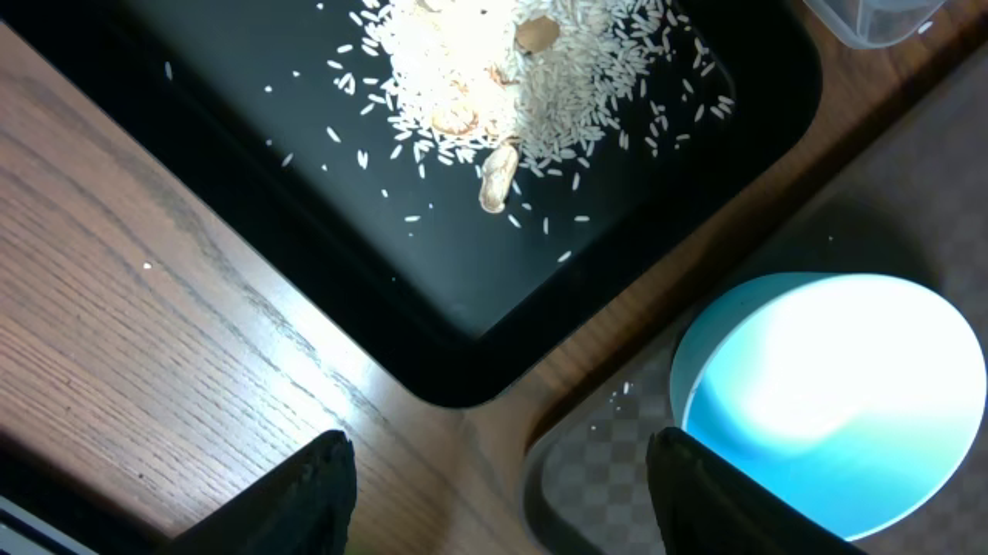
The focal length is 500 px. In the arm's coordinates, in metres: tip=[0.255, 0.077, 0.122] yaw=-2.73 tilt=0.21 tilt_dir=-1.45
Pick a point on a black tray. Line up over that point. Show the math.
Black tray: pixel (457, 301)
Going straight down, the gripper lands at: (478, 280)
Offset right in the image ~ -0.009 m
Offset up in the image ~ -0.010 m
Image right, in the arm's axes = (cos(yaw), sin(yaw)) = (cos(-2.73), sin(-2.73)) = (-0.916, -0.400)
Image up, in the arm's axes = (-sin(yaw), cos(yaw)) = (0.400, -0.916)
Move = offset right * image right + offset up * image up = -0.009 * (-0.916, -0.400) + (-0.010) * (0.400, -0.916) = (0.004, 0.013) m
New position = tip + move = (0.255, 0.077) + (0.004, 0.013) = (0.259, 0.090) m
Length of the move = sqrt(0.004**2 + 0.013**2) = 0.014 m
Lined up before moving (within 0.02 m)? 0.014 < 0.02, so yes
